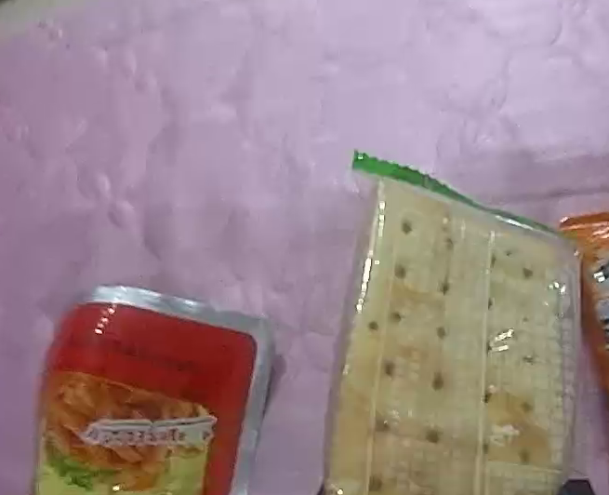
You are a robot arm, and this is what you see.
- depth reading for point (522, 8): 24 cm
- camera-to-point (544, 90) distance: 21 cm
- point (140, 143) distance from point (401, 409): 17 cm
